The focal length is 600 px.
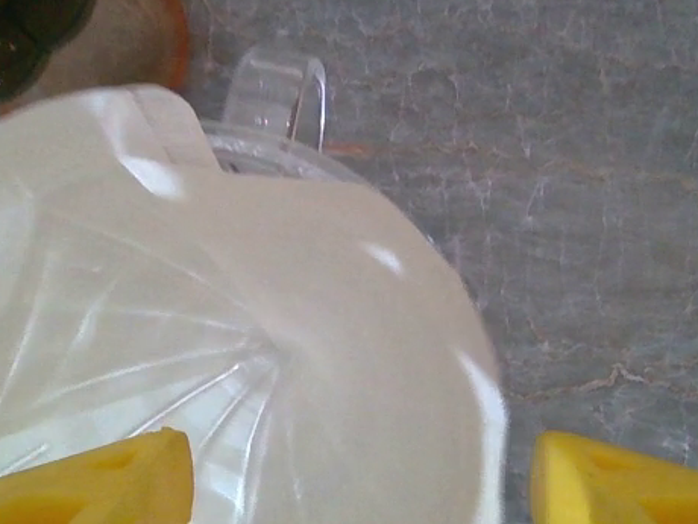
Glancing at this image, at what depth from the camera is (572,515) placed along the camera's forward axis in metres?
0.078

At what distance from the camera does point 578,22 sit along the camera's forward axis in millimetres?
269

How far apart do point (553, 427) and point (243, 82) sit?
0.222 metres

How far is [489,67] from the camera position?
27.4 cm

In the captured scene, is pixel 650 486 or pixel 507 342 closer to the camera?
pixel 650 486

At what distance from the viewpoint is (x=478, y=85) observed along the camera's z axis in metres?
0.275

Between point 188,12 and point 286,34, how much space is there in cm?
5.0

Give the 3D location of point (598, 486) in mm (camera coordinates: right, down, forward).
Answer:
(30, 27, 72)

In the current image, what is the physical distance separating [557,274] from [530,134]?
66 mm

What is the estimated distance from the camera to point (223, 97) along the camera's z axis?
28.7 cm

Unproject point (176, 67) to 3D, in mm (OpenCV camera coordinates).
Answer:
(-85, -96, 288)

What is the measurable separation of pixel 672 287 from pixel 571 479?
226 millimetres

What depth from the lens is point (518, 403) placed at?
0.277 metres

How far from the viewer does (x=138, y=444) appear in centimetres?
8.6

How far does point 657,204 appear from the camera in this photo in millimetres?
268

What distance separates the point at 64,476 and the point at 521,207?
23.6 cm

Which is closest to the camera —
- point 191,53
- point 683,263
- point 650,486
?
point 650,486

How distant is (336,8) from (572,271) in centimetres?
16.8

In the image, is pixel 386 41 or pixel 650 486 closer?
pixel 650 486

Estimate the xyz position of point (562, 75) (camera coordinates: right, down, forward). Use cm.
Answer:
(10.0, -8.7, 27.1)

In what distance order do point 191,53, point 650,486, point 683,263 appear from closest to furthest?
point 650,486 → point 683,263 → point 191,53

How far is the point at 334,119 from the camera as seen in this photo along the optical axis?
0.926ft
